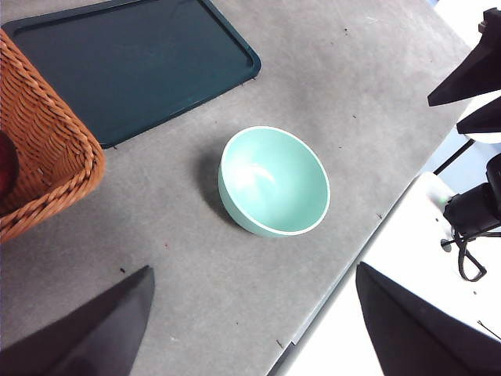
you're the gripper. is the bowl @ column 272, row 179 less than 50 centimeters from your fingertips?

yep

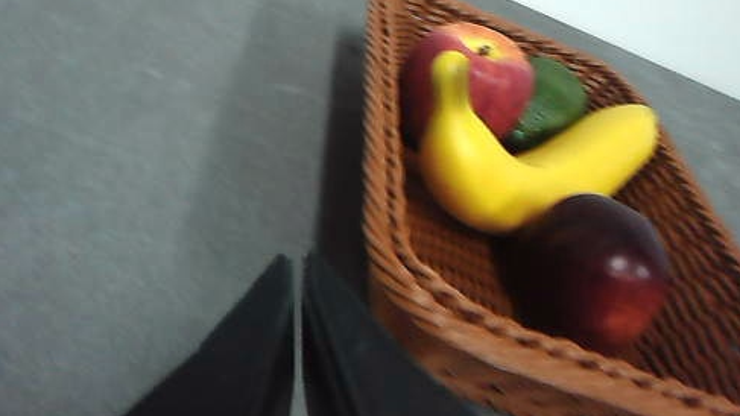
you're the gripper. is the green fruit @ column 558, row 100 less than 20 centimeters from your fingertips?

nope

